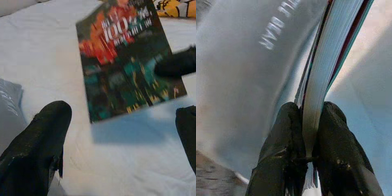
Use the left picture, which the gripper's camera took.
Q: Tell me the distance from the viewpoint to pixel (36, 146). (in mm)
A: It's 63 mm away.
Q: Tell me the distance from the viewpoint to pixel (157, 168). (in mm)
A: It's 265 mm away.
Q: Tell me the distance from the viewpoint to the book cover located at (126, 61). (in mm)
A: It's 236 mm away.
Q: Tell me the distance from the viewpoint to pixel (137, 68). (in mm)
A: It's 226 mm away.
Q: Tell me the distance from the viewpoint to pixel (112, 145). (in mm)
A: It's 300 mm away.
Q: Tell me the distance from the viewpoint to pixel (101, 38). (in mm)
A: It's 270 mm away.
